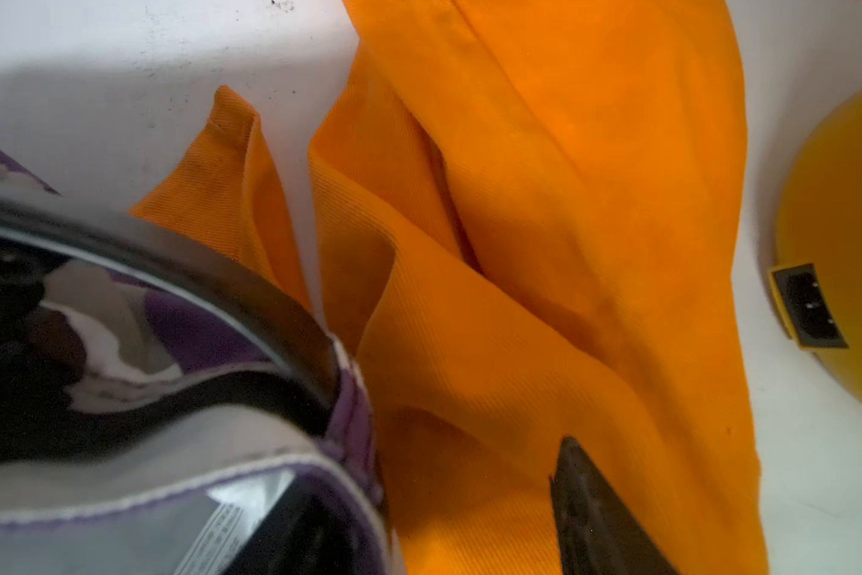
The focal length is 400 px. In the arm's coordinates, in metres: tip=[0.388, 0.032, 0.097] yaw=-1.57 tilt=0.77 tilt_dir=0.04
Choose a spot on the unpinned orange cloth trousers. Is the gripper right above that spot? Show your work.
Unpinned orange cloth trousers: pixel (526, 149)
Where the gripper would land: (459, 417)
Gap right in the image ~ 0.027 m
Gap up in the image ~ 0.092 m
Image right, in the arm's axes = (cos(yaw), sin(yaw)) = (cos(-1.57), sin(-1.57)) = (0.001, -1.000)
Image up, in the arm's axes = (-sin(yaw), cos(yaw)) = (1.000, 0.001)
Move = gap right * image right + gap up * image up = 0.027 * (0.001, -1.000) + 0.092 * (1.000, 0.001) = (0.092, -0.027) m
Goal = tip + move = (0.388, 0.032) + (0.092, -0.027) = (0.480, 0.005) m
Distance to move = sqrt(0.092**2 + (-0.027)**2) = 0.096 m
Lined up (within 0.02 m)? 0.096 >= 0.02, so no
